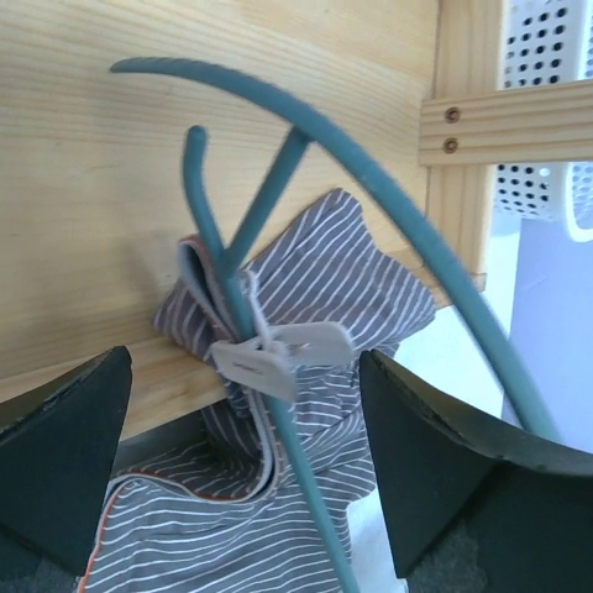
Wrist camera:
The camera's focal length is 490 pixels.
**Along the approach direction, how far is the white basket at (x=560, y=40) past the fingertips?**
12.0 inches.

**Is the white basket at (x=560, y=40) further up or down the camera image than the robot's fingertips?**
The white basket at (x=560, y=40) is further up in the camera image.

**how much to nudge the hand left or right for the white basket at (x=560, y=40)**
Best guess: 8.8 inches to the right.

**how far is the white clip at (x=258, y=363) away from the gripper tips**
I estimate 0.3 inches.

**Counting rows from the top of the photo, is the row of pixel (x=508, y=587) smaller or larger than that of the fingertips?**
The row number is larger for pixel (x=508, y=587).

